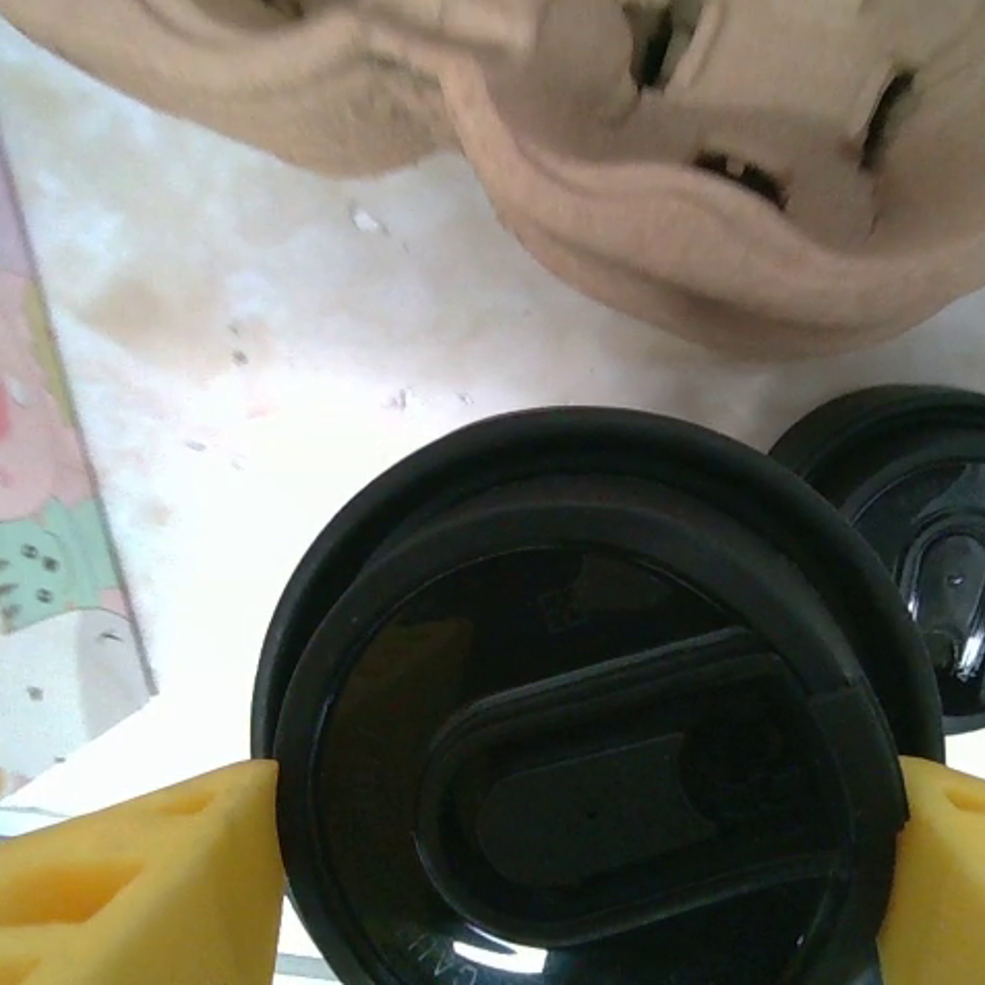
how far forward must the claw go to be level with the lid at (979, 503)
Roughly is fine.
96 millimetres.
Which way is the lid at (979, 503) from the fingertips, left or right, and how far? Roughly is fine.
92 millimetres right.
